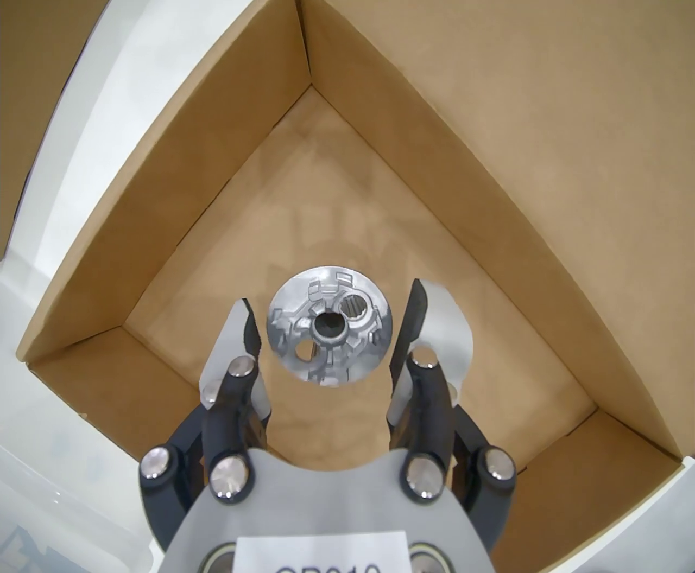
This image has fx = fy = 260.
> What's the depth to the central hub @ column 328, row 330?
0.113 metres
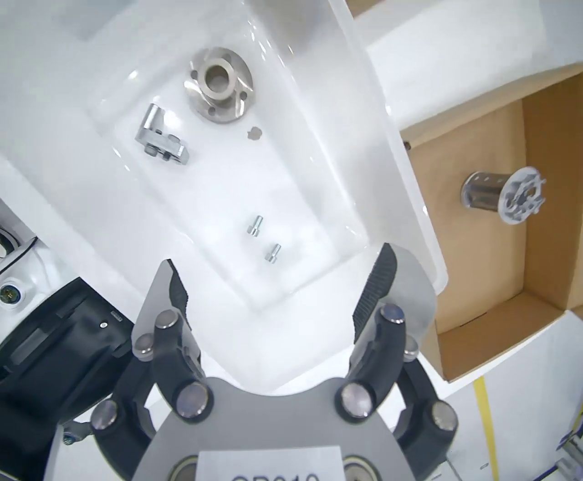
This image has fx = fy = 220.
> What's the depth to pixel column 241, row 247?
0.248 metres
